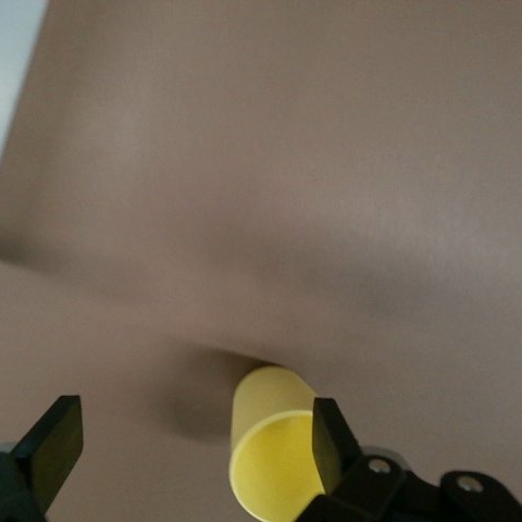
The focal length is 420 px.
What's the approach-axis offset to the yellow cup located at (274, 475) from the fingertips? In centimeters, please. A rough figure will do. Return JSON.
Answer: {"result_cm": 10}
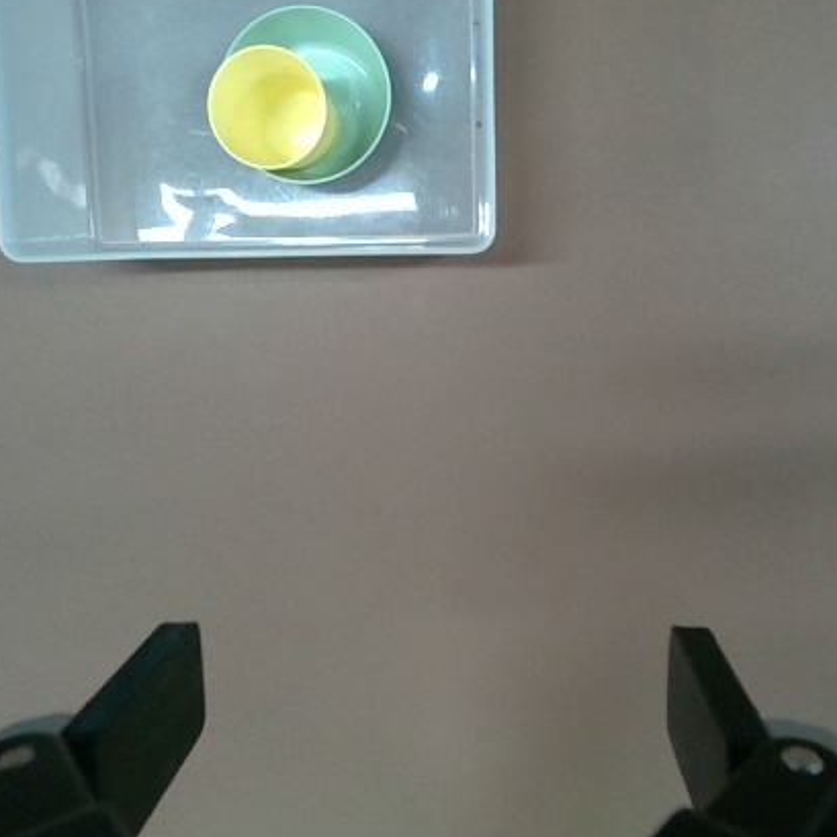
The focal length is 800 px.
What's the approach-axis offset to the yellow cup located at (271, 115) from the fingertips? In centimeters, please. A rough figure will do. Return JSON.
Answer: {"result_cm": 38}
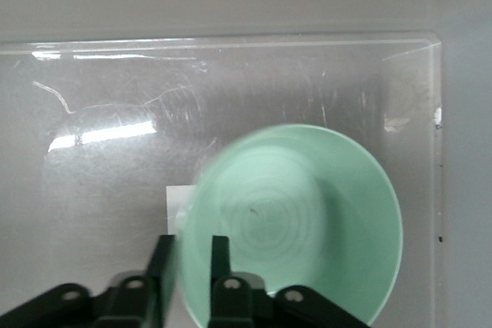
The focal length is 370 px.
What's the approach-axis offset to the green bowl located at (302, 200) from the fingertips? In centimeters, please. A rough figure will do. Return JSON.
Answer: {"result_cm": 5}
